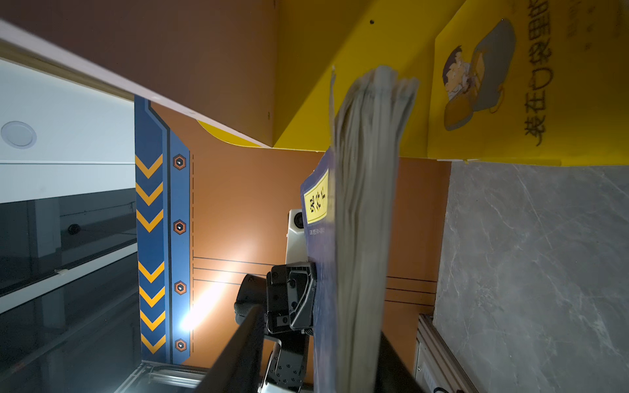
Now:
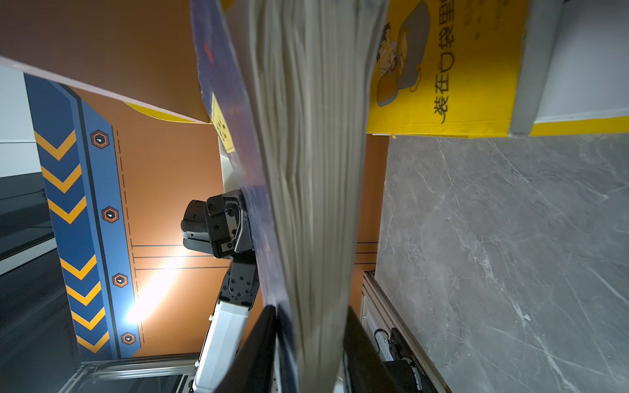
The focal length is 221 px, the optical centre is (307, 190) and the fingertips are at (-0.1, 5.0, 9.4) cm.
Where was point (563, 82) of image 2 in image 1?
out of view
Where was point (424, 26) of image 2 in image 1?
[507, 44]
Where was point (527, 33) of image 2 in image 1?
out of view
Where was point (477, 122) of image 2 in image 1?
[587, 147]
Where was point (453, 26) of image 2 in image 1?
[550, 39]
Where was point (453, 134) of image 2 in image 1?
[541, 161]
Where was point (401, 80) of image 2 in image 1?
[477, 101]
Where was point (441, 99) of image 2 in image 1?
[534, 119]
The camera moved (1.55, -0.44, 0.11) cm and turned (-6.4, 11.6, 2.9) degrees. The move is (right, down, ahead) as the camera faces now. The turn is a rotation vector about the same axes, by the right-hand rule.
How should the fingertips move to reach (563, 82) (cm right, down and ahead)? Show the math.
Match in image 1: out of view, so can't triangulate
Estimated depth ≈ 10.7 cm
Right of the camera ≈ 12.5 cm
Down from the camera ≈ -4.9 cm
Offset = (right, down, depth) - fingertips = (12.5, -4.9, 10.7) - (-0.1, 5.0, 9.4) = (12.6, -9.9, 1.3) cm
Is that point where the fingertips would close? no
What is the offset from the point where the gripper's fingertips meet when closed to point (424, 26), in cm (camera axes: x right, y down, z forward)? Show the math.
Match in image 1: (507, 44)
Lens distortion: small
Without the rotation = (507, 44) rotated by (6.4, -11.6, -2.9) degrees = (442, 22)
Shift in x = 442 - 424 = 18 px
Pixels from centre = 442 - 307 = 135 px
Depth = (focal length · move right - pixels from centre · move ahead) / shift = (221 · 1.55 - 135 · 0.11) / 18 = (342.55 - 14.85) / 18 = 327.7 / 18 = 18.2 cm
Right of the camera ≈ 9.7 cm
Down from the camera ≈ -12.7 cm
Offset = (right, down, depth) - fingertips = (9.7, -12.7, 18.2) - (-0.1, 5.0, 9.4) = (9.8, -17.7, 8.8) cm
Is that point where the fingertips would close? no
